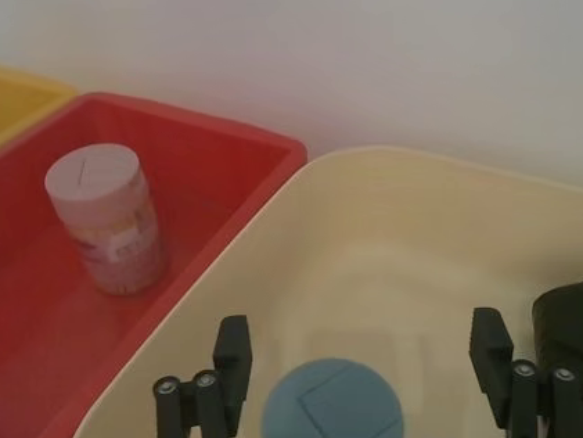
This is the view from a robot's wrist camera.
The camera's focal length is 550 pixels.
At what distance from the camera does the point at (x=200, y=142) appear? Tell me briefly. The point at (x=200, y=142) lies at roughly 341 mm from the camera.
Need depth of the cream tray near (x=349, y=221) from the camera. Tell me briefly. The distance from the camera to the cream tray near (x=349, y=221) is 310 mm.
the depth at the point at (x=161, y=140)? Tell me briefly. In camera coordinates, the point at (x=161, y=140) has a depth of 358 mm.
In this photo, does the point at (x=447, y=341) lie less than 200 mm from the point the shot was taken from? Nope
